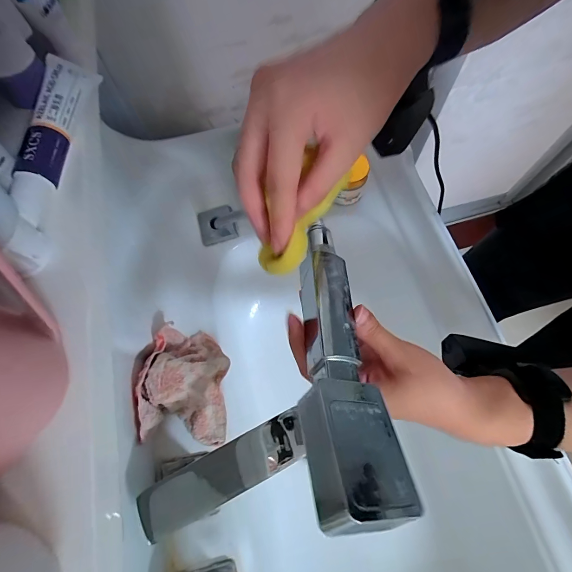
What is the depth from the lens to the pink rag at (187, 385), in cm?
38.4
